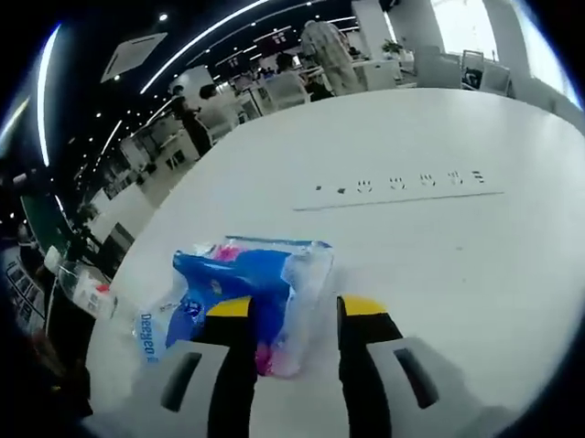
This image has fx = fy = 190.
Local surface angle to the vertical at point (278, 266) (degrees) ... 72°
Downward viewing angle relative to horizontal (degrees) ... 41°
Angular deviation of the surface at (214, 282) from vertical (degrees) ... 24°
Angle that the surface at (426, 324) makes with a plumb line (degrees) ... 90°
